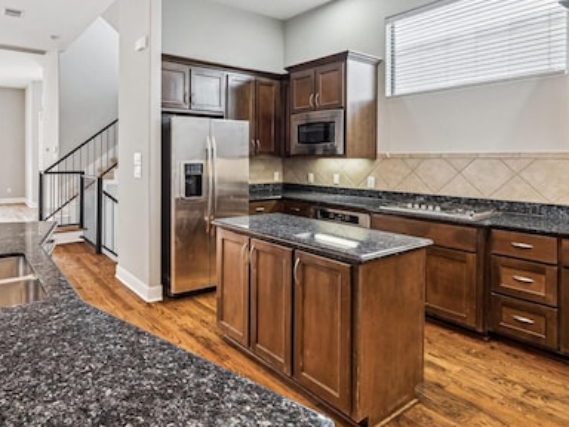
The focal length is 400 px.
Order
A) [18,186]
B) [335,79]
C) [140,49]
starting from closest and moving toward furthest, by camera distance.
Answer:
[140,49] < [335,79] < [18,186]

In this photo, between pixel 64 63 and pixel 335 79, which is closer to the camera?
pixel 335 79

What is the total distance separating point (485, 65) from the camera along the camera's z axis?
3804mm

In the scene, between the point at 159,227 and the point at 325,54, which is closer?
the point at 159,227

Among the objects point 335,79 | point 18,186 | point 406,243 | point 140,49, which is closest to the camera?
point 406,243

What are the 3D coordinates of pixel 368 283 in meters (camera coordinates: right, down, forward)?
(0.38, 0.33, 2.08)

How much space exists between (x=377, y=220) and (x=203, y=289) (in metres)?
1.78

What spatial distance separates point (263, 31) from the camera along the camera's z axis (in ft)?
17.0

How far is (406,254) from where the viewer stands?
2.30 m

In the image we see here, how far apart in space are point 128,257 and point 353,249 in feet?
9.08

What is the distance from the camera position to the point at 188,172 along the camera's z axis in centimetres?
377

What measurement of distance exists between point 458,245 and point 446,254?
12 cm

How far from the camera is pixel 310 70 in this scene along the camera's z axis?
4.61 m

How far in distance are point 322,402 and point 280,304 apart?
21.0 inches

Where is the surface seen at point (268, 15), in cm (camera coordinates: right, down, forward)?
(-22, -261, 517)

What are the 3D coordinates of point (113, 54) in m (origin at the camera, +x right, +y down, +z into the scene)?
(-3.33, -3.11, 7.21)

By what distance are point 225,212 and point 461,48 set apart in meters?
2.68

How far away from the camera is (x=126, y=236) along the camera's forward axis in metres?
4.03

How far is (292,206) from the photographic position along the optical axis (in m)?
4.61

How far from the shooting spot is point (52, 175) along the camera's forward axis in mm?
6749

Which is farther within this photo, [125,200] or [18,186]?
[18,186]

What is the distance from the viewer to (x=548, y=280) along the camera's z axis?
3042 millimetres

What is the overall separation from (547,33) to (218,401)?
391 centimetres
